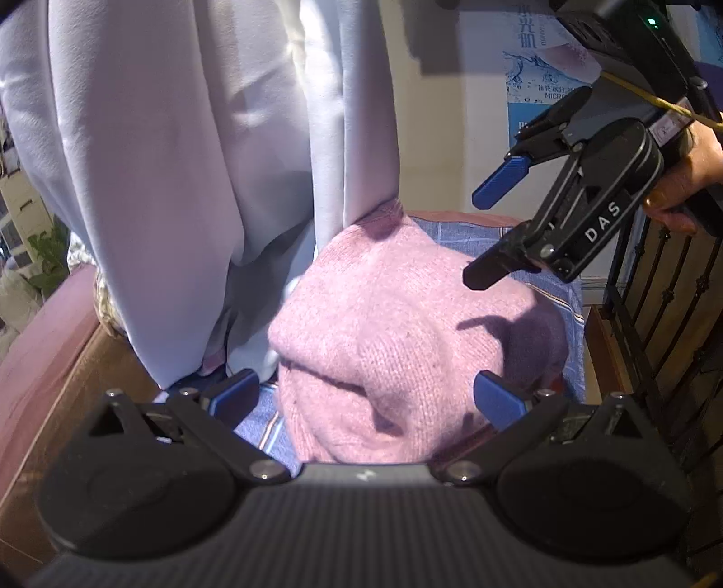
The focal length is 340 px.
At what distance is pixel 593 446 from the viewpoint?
0.185 feet

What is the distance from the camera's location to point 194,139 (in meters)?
0.24

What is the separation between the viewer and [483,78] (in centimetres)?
71.6

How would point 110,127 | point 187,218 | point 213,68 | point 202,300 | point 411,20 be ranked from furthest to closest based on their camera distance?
point 411,20
point 202,300
point 187,218
point 213,68
point 110,127

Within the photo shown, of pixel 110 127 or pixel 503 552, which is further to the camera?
pixel 110 127

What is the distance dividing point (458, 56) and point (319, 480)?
0.94 metres

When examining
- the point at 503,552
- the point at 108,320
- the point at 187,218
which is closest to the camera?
the point at 503,552

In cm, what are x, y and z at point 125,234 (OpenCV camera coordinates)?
(-19.5, -4.7, 22.0)

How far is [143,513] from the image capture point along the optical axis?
0.04 m

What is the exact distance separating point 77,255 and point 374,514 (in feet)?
5.61

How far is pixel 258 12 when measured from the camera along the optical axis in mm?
204

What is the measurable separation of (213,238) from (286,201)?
0.12 meters

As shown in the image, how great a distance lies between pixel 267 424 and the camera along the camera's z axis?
0.45 meters

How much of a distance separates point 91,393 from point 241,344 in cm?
68.9

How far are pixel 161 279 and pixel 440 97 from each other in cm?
81.9

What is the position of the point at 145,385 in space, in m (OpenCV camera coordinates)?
(-0.742, 0.314, 0.928)

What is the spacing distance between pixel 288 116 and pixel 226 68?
0.268ft

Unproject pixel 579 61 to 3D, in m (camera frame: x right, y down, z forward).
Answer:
(0.560, -0.604, 0.587)

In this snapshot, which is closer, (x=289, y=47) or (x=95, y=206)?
(x=95, y=206)

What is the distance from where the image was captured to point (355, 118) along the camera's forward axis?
236mm

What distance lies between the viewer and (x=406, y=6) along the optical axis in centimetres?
62.8

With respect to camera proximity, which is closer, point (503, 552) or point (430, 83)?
point (503, 552)

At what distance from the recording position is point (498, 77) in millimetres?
700
